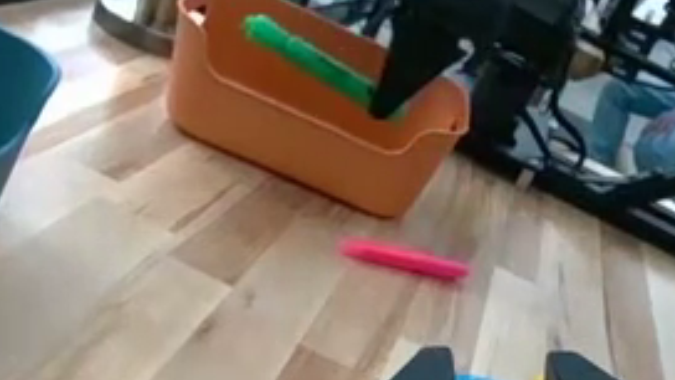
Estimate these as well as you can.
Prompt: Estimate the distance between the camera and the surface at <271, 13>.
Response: ~0.620 m.

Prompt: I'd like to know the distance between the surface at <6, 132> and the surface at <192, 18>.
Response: ~0.160 m.

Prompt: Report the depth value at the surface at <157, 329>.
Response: ~0.372 m.

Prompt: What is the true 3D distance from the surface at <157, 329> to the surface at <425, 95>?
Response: ~0.323 m.

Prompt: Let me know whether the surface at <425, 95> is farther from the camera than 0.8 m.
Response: No.

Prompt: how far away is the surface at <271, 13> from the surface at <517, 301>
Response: ~0.280 m.

